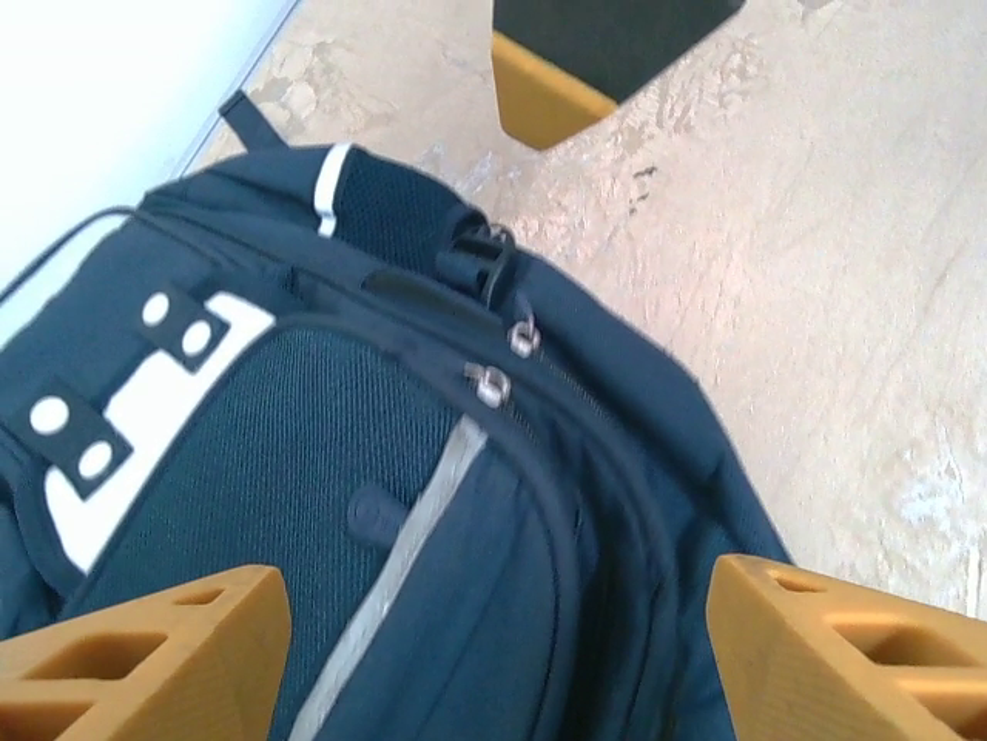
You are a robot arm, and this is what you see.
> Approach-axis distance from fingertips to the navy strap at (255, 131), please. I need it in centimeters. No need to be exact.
39 cm ahead.
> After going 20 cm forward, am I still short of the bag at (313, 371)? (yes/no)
no
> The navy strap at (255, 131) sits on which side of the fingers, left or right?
Left, that's it.
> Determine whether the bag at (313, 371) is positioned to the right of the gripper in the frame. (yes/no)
no
